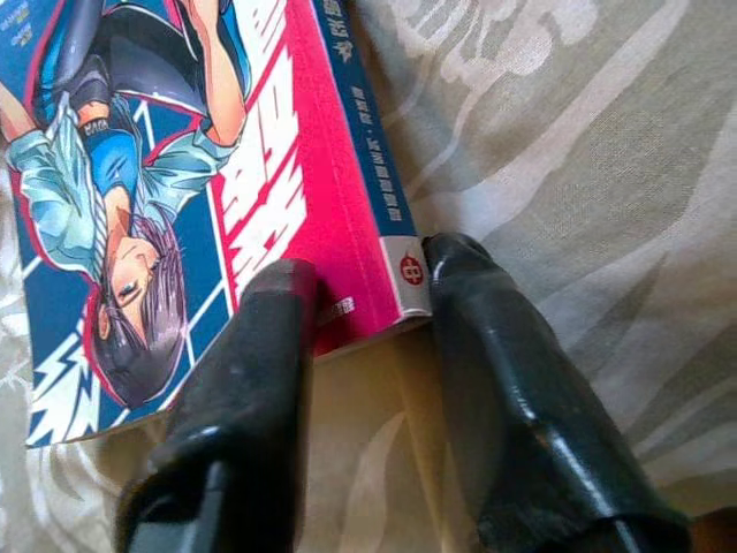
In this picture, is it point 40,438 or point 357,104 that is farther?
point 40,438

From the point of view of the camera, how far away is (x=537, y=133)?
8.9 cm

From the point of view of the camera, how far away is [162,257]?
0.14 metres

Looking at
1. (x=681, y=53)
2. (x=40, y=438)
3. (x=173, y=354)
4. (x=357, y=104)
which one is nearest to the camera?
(x=681, y=53)

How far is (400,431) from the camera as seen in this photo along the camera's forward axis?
0.11 m

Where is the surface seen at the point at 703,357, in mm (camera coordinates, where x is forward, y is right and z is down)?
(79, 60, 15)

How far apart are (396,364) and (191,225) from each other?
0.230 ft

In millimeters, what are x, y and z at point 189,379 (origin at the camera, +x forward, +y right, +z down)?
(69, -26, 16)

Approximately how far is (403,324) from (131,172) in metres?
0.10

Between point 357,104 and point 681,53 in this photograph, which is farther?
point 357,104

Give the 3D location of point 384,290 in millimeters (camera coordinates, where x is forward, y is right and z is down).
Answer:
(88, 4, 3)

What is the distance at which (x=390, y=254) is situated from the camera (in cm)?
8.9

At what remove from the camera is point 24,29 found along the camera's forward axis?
0.611 feet

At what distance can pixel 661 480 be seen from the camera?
88 millimetres

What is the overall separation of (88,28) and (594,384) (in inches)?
7.74

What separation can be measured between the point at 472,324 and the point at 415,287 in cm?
1.6

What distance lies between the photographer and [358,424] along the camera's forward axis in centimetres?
11.3

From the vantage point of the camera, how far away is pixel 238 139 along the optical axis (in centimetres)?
12.1

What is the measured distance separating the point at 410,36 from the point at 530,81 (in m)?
0.03

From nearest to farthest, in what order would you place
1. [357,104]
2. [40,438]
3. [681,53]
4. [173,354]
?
[681,53] < [357,104] < [173,354] < [40,438]

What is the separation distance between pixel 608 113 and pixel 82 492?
216 millimetres

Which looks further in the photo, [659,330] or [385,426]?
[385,426]

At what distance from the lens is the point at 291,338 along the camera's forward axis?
0.08 meters
